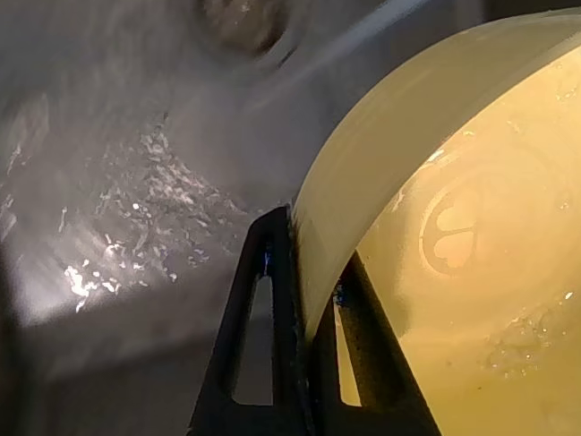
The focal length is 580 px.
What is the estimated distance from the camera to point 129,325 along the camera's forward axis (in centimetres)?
45.7

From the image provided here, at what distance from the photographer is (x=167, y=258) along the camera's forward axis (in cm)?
46.9

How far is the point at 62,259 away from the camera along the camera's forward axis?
430mm

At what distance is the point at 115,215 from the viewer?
0.45m

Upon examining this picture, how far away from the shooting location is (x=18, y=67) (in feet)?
1.34

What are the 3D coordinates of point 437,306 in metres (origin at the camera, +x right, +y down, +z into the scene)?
(0.043, 0.026, 0.174)

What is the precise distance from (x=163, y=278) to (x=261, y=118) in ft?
0.52

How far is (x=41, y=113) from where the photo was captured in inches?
16.43

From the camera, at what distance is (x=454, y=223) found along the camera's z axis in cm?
16.7

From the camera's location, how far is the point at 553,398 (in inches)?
6.45

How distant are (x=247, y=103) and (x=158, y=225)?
12.6 cm

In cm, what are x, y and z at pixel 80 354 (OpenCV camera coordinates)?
(-16.8, 10.8, 44.0)

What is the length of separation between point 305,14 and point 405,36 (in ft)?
0.32

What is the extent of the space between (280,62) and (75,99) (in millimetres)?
172

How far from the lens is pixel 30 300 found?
16.57 inches

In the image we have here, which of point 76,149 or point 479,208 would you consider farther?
point 76,149

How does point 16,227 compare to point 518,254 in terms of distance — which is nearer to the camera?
point 518,254

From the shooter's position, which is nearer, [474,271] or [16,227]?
[474,271]

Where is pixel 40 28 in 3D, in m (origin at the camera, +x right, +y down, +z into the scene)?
(-0.183, -0.139, 0.414)

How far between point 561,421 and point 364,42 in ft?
1.38

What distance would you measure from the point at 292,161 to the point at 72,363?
249 millimetres
